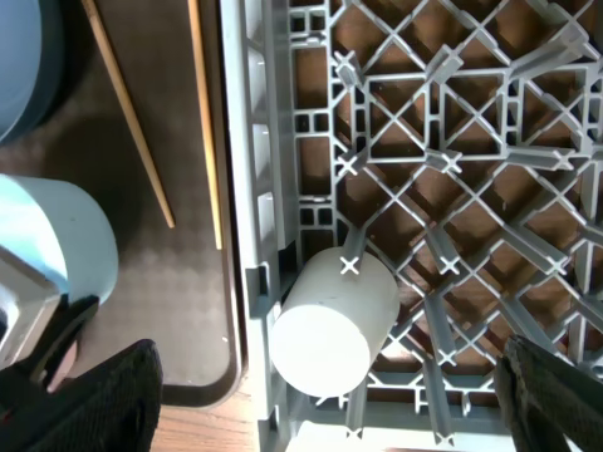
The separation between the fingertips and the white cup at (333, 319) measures 132 mm.
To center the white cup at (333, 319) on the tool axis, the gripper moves 5 mm to the right and 70 mm down.
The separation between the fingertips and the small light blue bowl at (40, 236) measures 249 mm.
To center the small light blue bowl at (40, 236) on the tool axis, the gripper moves 184 mm to the left and 45 mm down.
